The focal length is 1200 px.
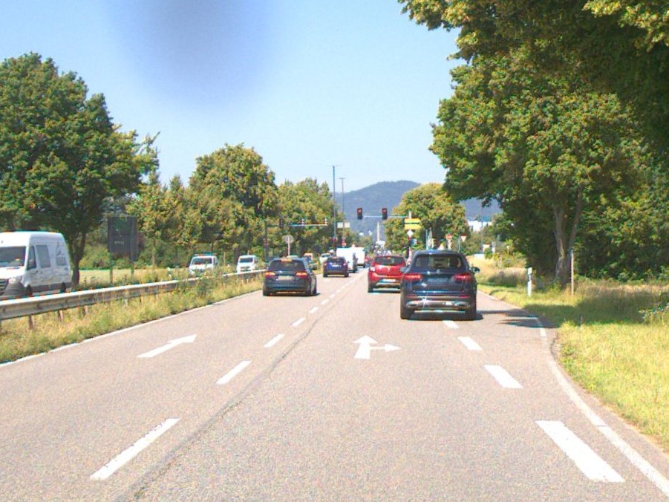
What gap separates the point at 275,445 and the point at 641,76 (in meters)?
16.6

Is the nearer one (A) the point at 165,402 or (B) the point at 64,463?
(B) the point at 64,463

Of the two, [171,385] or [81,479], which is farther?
[171,385]

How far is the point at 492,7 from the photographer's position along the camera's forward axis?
88.6ft

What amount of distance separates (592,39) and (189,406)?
15077mm

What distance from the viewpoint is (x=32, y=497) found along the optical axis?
25.5ft

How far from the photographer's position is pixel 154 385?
14.5m

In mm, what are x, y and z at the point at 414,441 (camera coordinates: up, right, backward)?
(-1522, 671, -10006)

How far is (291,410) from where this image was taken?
12.0 metres

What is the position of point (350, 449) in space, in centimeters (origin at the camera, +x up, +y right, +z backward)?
(-150, 13, -951)

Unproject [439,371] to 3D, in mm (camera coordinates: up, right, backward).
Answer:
(-1568, 1436, -16299)

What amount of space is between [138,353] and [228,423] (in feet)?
27.6

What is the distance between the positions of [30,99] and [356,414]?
6016 centimetres

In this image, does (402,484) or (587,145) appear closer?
(402,484)

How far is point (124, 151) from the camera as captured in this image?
7587 cm

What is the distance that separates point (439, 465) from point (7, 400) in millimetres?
6029

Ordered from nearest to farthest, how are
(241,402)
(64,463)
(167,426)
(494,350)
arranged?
(64,463) < (167,426) < (241,402) < (494,350)

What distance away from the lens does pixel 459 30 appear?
27.0 m

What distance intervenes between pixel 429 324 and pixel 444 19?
22.2 ft

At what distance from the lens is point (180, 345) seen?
2093 centimetres

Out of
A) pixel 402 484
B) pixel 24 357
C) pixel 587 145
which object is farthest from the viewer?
pixel 587 145

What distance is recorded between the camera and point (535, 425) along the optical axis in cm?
1087

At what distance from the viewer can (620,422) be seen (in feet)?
36.5
